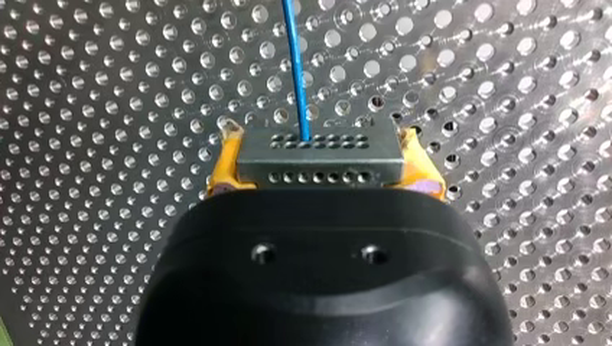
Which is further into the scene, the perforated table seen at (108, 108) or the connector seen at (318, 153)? The perforated table.
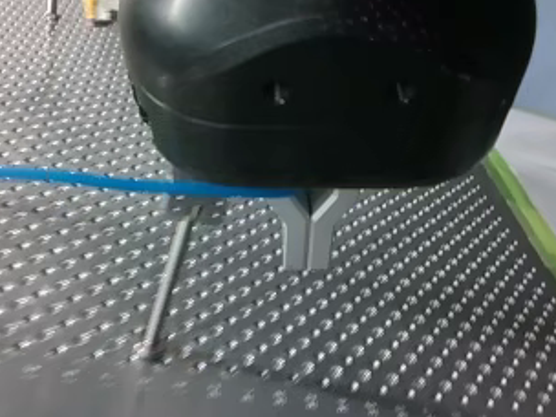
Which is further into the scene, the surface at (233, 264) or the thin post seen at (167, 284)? The surface at (233, 264).
